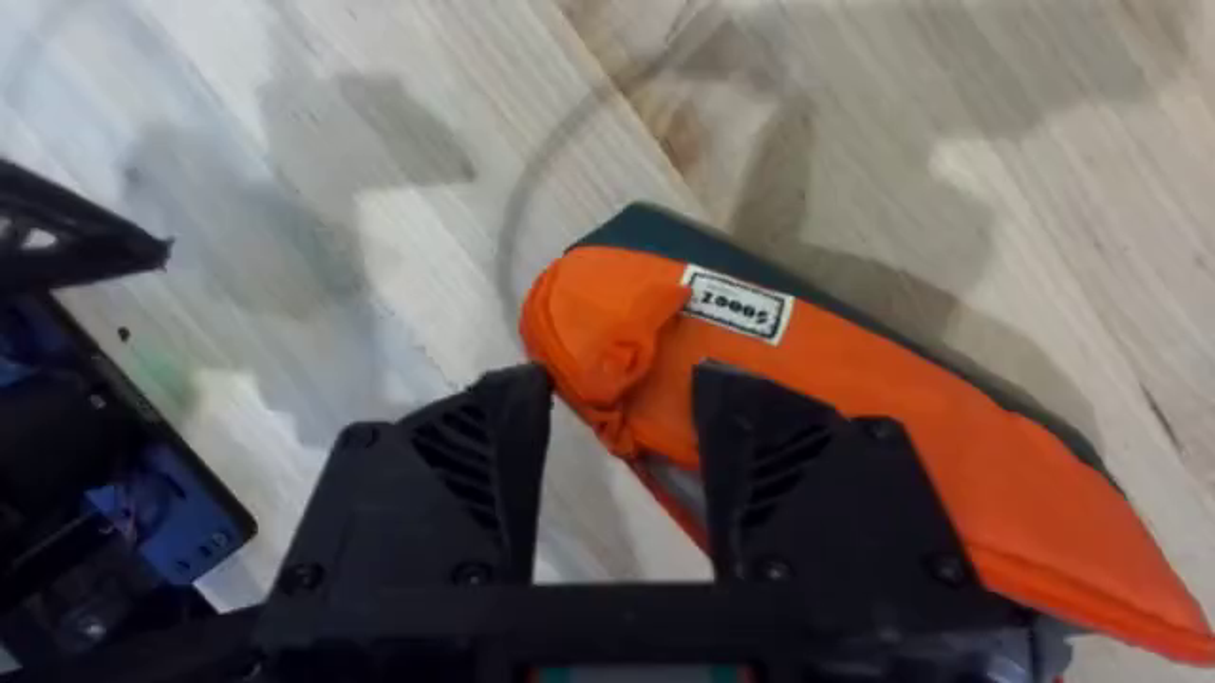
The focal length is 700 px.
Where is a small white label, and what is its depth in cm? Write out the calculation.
Location: (735, 304)
Edges: (693, 292), (787, 322)
Span in the image = sqrt((787 - 693)^2 + (322 - 292)^2) = 99 px
Actual span: about 3.2 cm
Depth = focal length * actual span / span in the image = 700 * 3.2 / 99 = 22.6 cm
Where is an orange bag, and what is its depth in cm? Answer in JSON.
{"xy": [655, 300], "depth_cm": 22.7}
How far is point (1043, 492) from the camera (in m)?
0.201
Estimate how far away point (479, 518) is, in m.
0.136
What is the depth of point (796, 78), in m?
0.241
